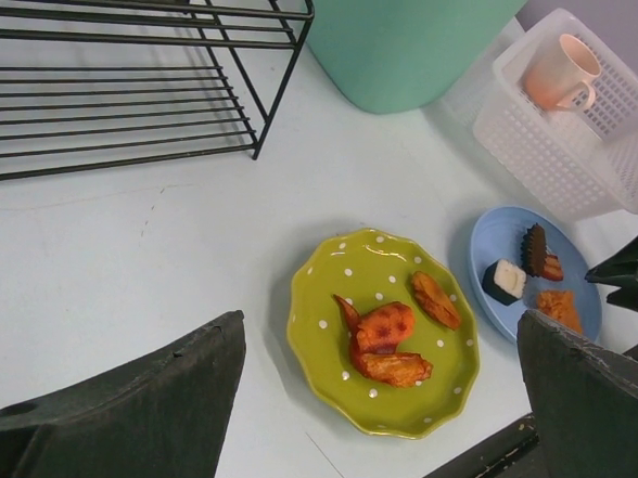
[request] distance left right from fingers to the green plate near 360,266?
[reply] 0.9 inches to the left
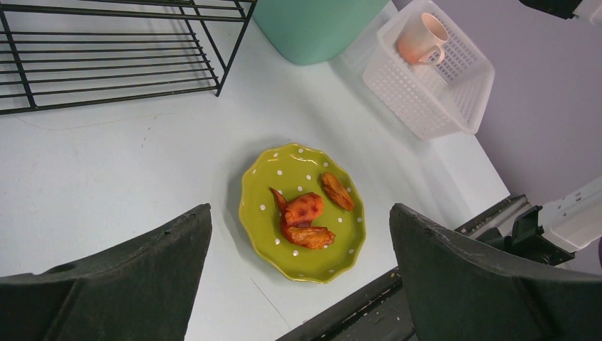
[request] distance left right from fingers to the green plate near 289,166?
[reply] 0.7 inches to the left
